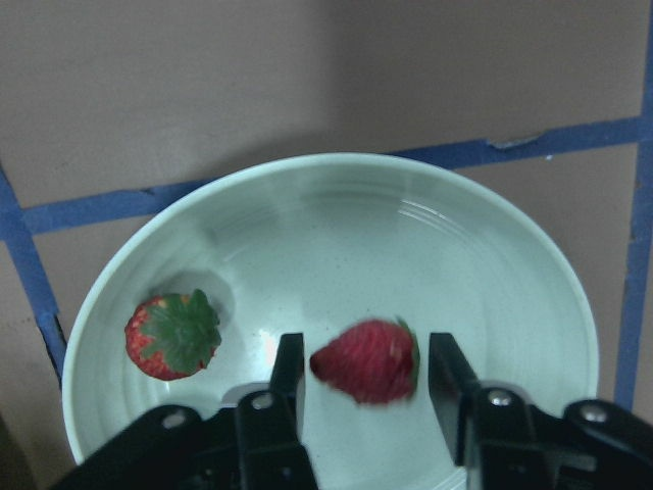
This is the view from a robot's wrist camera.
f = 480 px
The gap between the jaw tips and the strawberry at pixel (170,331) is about 65 mm.
